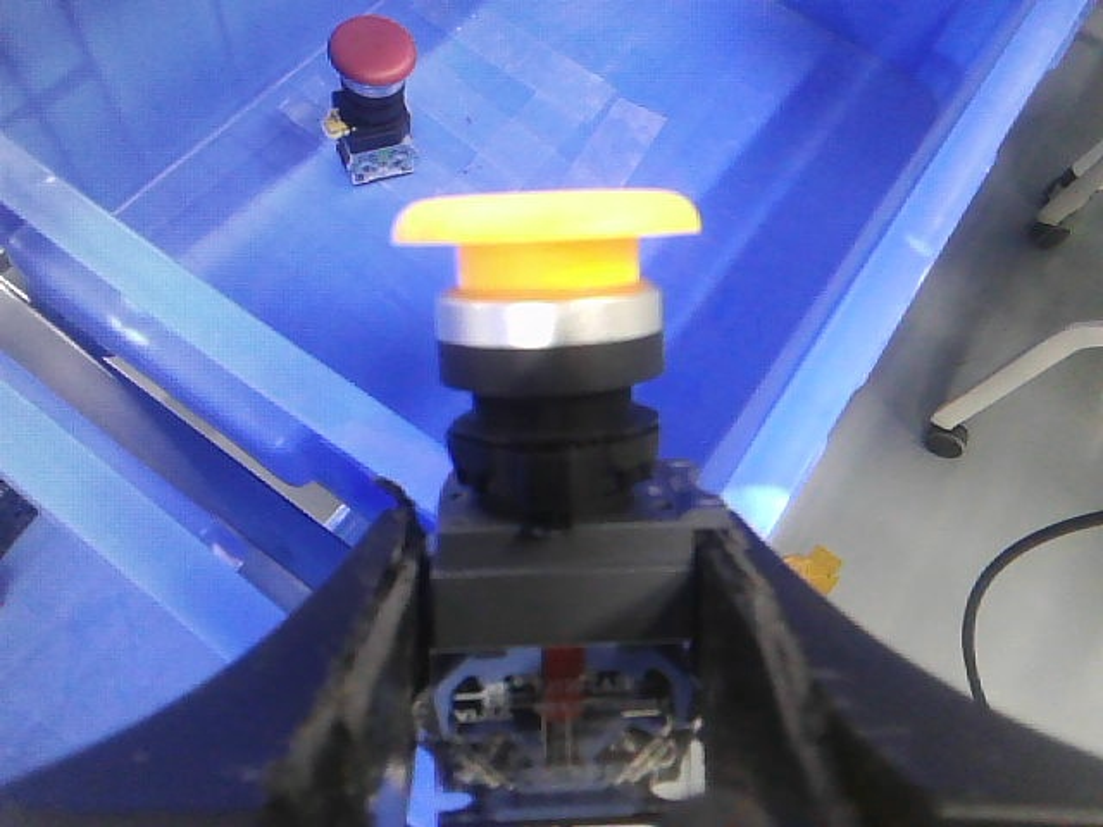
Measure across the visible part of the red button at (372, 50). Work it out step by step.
Physical size ≈ 3.8 cm
Opposite edges: (330, 50), (416, 50)
Size in the image = 416 − 330 = 86 px
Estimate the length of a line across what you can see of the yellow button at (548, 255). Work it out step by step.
Physical size ≈ 1.3 cm
Opposite edges: (545, 192), (550, 294)
Size in the image = √((550 − 545)² + (294 − 192)²) = 102 px
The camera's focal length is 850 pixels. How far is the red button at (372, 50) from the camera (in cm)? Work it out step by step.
Depth = focal length × physical size / size in the image = 850 × 3.8 / 86 = 37.6 cm
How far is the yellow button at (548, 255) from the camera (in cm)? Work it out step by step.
Depth = focal length × physical size / size in the image = 850 × 1.3 / 102 = 10.8 cm
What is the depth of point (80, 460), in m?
0.22
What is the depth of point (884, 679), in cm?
7.5
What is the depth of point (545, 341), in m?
0.11
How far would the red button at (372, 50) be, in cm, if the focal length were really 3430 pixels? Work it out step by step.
Depth = focal length × physical size / size in the image = 3430 × 3.8 / 86 = 151.6 cm
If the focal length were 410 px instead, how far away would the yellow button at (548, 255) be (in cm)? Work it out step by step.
Depth = focal length × physical size / size in the image = 410 × 1.3 / 102 = 5.2 cm
